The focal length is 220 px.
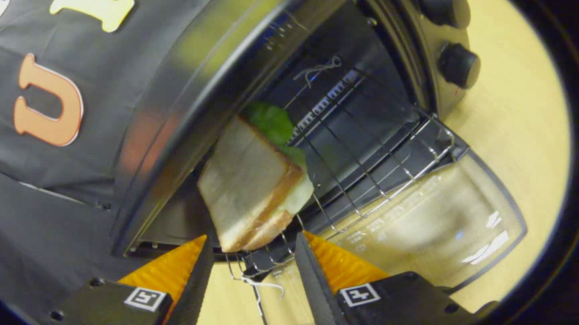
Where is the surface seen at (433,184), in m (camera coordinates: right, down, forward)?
(0.134, 0.024, 0.164)

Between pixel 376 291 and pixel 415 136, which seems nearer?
pixel 376 291

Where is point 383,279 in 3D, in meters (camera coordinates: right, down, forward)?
(0.044, 0.058, 0.073)

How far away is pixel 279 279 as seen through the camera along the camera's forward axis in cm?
22.2

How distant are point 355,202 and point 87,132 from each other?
67.1cm

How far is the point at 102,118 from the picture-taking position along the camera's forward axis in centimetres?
40.4

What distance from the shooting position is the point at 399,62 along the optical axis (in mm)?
118

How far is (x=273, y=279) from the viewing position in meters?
0.228

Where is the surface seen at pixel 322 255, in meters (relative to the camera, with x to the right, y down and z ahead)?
(0.021, 0.061, 0.113)

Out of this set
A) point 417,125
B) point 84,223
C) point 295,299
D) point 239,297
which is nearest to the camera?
point 417,125

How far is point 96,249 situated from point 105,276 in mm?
132

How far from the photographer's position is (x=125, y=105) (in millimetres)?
417

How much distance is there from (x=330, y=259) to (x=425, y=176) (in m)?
0.131

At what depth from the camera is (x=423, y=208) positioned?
163 millimetres

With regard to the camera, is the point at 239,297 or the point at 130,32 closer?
the point at 239,297

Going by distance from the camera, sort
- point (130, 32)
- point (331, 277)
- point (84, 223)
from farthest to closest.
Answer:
point (84, 223) → point (130, 32) → point (331, 277)

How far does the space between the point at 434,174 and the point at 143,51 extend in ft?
1.946

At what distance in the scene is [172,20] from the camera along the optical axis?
33.1 centimetres

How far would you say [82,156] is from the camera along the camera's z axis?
430mm

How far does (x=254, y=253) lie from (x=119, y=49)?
55.8 centimetres

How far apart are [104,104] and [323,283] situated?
620mm

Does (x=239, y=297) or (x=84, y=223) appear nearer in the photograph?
(x=239, y=297)

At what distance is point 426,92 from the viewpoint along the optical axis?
5.23 inches
